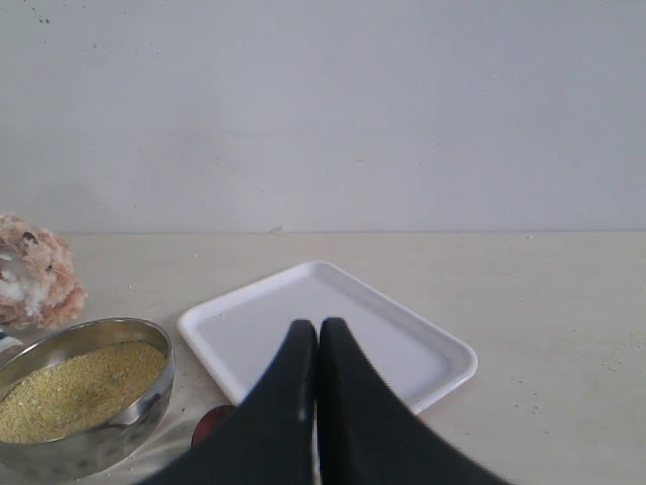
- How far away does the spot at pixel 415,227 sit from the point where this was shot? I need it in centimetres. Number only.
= 69.1
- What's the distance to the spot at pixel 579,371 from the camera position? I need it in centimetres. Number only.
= 41.9
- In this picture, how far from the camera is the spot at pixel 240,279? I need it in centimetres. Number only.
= 61.4
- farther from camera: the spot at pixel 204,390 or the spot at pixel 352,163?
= spot at pixel 352,163
